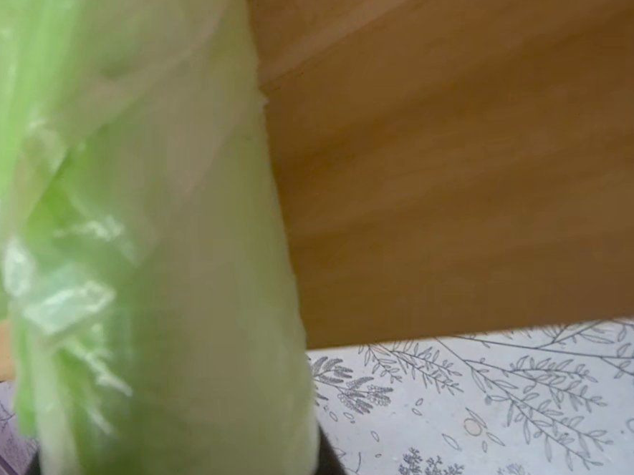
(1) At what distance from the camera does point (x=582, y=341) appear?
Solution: 25.3 cm.
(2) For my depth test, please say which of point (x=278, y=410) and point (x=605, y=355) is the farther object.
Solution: Point (x=605, y=355).
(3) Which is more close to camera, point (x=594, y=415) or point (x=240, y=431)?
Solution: Point (x=240, y=431).
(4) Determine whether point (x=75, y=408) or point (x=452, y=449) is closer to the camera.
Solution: Point (x=75, y=408).
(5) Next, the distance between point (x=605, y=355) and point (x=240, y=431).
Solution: 22.2 cm.
